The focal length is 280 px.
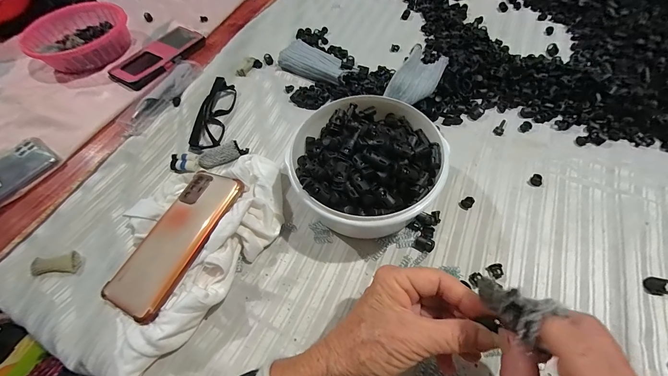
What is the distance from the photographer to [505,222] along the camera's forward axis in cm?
31.8

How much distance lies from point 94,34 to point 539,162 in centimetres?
82.4

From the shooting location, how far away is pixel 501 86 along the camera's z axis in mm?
400

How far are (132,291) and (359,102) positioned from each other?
304 mm

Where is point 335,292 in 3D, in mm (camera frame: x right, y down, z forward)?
(2, 107, 289)

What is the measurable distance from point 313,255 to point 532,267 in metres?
0.231

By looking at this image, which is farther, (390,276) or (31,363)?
(31,363)

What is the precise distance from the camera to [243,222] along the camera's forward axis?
0.295 m

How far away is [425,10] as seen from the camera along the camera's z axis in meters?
0.537

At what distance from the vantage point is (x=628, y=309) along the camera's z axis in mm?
262

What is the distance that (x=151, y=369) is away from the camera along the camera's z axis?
0.254 m

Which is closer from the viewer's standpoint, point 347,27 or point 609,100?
point 609,100

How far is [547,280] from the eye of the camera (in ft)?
0.934

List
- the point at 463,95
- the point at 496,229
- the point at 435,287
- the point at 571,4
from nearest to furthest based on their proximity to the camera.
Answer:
the point at 435,287
the point at 496,229
the point at 463,95
the point at 571,4

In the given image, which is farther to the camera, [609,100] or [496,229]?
[609,100]

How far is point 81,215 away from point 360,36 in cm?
51.2

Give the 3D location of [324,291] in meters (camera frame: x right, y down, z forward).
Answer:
(-0.010, 0.106, 0.288)

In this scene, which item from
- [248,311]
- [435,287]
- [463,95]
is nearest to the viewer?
[435,287]

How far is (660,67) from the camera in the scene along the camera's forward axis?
0.387 m

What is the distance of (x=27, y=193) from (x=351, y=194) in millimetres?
448

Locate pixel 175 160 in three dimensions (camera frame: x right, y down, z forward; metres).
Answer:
(-0.211, -0.037, 0.372)

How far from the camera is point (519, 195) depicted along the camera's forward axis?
333mm

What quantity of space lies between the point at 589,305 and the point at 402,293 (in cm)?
20.6
